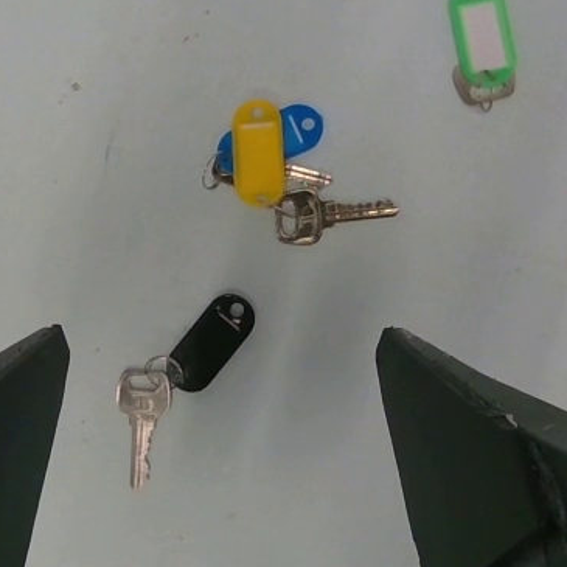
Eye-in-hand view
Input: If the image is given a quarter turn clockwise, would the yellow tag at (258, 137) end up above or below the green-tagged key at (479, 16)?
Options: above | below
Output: above
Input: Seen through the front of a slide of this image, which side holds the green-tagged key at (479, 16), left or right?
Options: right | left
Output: right
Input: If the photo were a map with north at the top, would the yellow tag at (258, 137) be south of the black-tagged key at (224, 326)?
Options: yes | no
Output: no
